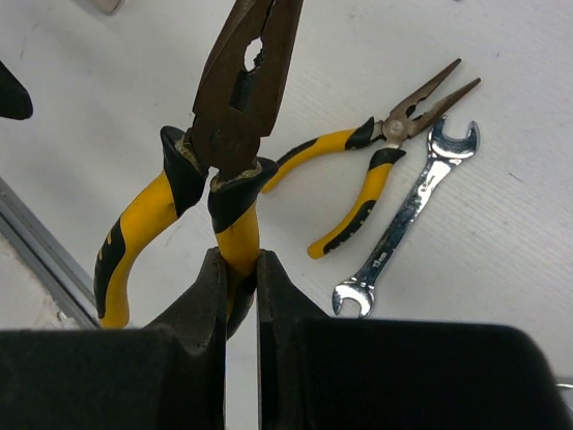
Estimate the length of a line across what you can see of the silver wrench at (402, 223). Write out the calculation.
Actual size: about 12.9 cm
Edge pixels: (355, 302), (454, 139)
Size in the image = sqrt((454 - 355)^2 + (302 - 139)^2) = 191 px
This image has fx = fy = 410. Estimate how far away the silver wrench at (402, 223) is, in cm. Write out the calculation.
Depth = focal length * actual size / size in the image = 410 * 12.9 / 191 = 27.7 cm
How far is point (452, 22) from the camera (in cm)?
27.6
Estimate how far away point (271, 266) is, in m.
0.12
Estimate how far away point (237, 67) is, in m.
0.10
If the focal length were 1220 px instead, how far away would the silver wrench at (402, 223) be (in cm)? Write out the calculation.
Depth = focal length * actual size / size in the image = 1220 * 12.9 / 191 = 82.4 cm
